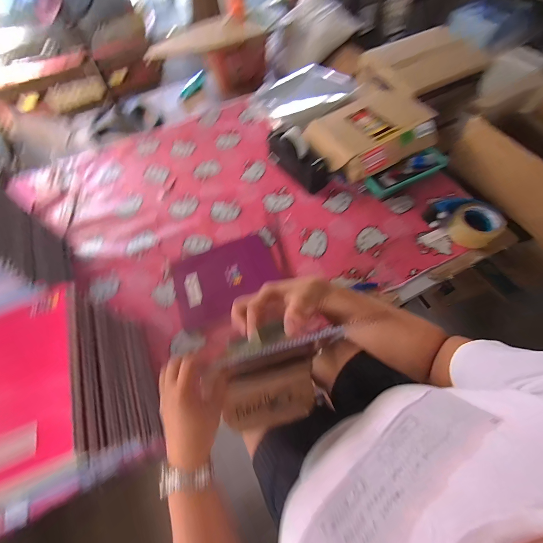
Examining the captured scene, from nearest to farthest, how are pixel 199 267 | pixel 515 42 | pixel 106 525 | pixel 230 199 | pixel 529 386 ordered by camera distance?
pixel 529 386, pixel 199 267, pixel 230 199, pixel 106 525, pixel 515 42

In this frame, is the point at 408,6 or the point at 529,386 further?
the point at 408,6

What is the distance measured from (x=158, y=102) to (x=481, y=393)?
186.1cm

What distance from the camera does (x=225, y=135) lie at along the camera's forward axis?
0.92 meters

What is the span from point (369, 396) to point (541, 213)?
671mm

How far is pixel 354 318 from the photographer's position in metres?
0.40

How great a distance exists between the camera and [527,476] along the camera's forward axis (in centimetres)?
18.7

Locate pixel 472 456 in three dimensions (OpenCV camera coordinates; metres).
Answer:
(0.162, 0.149, 0.216)

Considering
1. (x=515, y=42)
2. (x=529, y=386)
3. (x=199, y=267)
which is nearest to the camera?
(x=529, y=386)

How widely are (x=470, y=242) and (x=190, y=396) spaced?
0.69m

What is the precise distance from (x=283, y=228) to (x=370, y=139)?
35.2cm

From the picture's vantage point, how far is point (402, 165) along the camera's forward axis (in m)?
0.73

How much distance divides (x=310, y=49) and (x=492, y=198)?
136.9cm

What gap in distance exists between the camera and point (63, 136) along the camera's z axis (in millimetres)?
1430

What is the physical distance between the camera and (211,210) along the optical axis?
0.76 meters

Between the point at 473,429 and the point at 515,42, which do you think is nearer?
the point at 473,429

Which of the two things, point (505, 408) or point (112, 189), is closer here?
point (505, 408)

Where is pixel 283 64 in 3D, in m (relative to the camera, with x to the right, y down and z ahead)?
(0.071, -1.257, 1.626)

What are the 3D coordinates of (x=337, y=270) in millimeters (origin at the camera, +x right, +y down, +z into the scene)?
(165, -3, 673)

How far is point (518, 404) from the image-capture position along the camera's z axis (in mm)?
220

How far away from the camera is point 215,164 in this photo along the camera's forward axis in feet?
2.77

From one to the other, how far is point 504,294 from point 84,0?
85.54 inches

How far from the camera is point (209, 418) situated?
0.34 metres
